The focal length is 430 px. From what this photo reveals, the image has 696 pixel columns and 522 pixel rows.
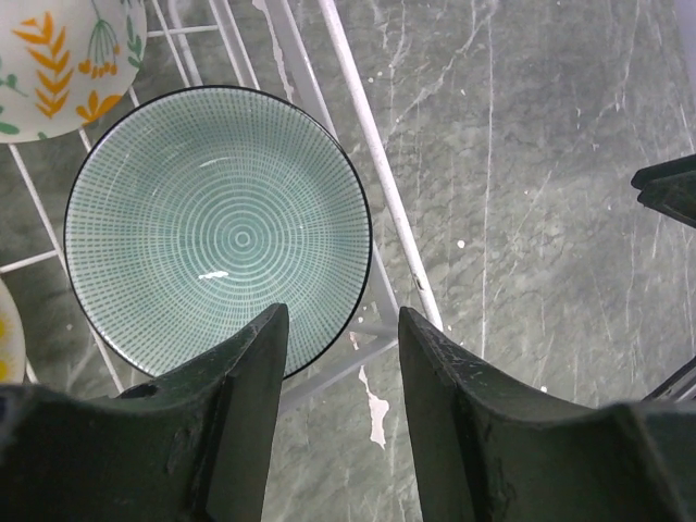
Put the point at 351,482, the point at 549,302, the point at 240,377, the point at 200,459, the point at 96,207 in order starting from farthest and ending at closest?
the point at 549,302 > the point at 351,482 > the point at 96,207 > the point at 240,377 > the point at 200,459

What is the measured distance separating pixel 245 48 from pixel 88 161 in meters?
0.16

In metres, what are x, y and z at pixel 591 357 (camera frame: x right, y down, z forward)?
(0.243, 0.093, 0.420)

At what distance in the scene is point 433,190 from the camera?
0.34 m

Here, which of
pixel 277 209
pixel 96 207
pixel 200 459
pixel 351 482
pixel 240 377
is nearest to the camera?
pixel 200 459

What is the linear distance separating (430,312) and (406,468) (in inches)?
7.97

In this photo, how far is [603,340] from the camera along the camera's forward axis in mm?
432

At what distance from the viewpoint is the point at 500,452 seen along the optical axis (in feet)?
0.17

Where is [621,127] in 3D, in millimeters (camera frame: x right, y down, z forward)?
(313, -155, 479)

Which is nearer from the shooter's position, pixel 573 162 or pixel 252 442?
pixel 252 442

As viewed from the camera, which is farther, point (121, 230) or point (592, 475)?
point (121, 230)

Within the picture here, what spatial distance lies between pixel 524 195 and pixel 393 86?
0.16 metres

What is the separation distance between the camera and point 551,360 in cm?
39.0

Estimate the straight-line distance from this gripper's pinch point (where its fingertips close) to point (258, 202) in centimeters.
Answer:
6.8

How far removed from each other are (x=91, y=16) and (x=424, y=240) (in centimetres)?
24.3

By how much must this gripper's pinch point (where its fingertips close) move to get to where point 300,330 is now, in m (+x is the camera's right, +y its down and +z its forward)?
(-0.020, 0.007, 0.020)

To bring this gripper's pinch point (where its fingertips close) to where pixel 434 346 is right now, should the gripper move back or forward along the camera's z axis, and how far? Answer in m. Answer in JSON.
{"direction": "back", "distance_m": 0.045}

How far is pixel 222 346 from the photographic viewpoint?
104mm

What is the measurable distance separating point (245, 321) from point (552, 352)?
0.32 metres

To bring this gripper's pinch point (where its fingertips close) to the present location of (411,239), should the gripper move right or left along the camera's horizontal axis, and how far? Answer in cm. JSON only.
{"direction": "right", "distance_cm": 2.1}

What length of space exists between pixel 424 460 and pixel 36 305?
0.672 feet

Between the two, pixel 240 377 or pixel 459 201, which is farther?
pixel 459 201

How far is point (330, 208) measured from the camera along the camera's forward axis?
16.8 cm

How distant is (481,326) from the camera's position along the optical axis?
0.35 metres

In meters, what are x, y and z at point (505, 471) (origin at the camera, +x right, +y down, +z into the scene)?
(0.020, 0.026, 0.054)

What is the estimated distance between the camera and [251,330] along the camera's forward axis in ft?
0.38

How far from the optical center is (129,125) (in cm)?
14.6
